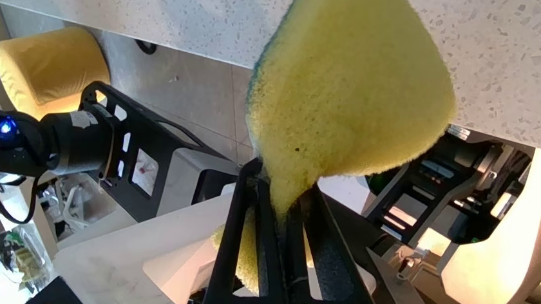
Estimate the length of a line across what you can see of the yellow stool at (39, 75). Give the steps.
Real span ≈ 52.2 cm
Opposite edges: (3, 84), (104, 60)
Apparent span = sqrt((104 - 3)^2 + (84 - 60)^2) = 104 px
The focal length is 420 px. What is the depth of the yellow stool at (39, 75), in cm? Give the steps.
Distance from the camera = focal length * real span / apparent span = 420 * 52.2 / 104 = 210.8 cm
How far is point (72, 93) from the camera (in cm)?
218.6
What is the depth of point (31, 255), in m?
1.555
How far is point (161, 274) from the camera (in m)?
0.315
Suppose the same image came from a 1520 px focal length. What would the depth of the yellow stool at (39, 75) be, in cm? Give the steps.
Distance from the camera = focal length * real span / apparent span = 1520 * 52.2 / 104 = 762.9 cm
